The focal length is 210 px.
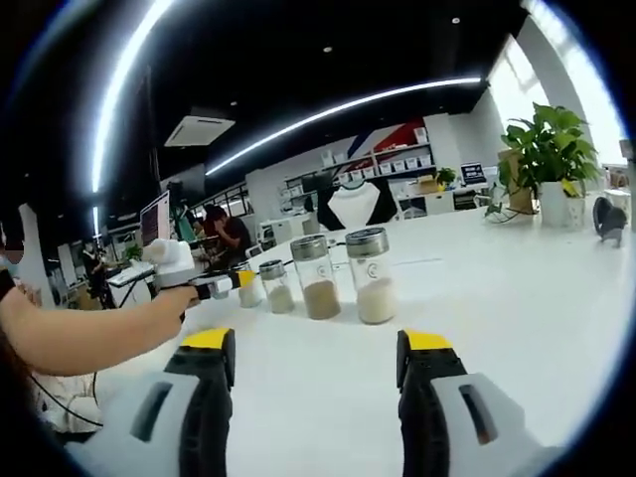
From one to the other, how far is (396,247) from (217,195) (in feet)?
18.840

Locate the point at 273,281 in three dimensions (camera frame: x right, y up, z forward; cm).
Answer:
(-6.9, -7.3, 33.9)

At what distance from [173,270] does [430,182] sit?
9.530 feet

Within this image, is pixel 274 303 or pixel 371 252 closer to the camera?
pixel 371 252

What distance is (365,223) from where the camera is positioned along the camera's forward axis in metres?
1.126

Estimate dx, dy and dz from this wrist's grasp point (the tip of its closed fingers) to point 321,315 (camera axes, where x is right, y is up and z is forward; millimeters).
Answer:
(-2, -62, 171)

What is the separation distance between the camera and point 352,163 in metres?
4.987

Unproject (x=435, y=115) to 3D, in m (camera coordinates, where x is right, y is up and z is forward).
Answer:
(2.828, 2.859, 3.694)

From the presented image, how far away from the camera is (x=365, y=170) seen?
4.835m

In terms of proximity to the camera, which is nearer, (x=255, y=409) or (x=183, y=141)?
(x=255, y=409)

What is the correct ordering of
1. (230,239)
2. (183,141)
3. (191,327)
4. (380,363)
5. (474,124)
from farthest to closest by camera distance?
(474,124) > (183,141) > (230,239) > (191,327) > (380,363)

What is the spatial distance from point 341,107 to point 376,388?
386.6 cm

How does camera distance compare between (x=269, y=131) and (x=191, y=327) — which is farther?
(x=269, y=131)

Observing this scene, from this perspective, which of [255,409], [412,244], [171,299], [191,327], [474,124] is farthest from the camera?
[474,124]

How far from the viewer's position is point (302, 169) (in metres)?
5.628

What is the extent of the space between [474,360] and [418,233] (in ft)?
1.908

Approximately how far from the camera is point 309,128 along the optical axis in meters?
4.729

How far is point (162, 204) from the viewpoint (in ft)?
2.054

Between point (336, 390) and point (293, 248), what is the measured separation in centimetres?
19.6

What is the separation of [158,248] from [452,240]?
0.644 meters

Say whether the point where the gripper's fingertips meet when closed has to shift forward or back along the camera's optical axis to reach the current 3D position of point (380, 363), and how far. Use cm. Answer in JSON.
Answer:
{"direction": "forward", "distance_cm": 5.4}

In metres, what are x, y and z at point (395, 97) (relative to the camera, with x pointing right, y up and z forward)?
(1.831, 3.205, 3.762)

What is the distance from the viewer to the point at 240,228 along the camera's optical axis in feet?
7.058

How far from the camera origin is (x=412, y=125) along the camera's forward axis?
13.308 feet

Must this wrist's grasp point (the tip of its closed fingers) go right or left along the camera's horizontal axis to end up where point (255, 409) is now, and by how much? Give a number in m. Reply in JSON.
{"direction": "left", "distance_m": 0.068}

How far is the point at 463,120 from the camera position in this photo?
3.359 m

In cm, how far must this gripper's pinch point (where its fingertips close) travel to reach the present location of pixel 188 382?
9.5
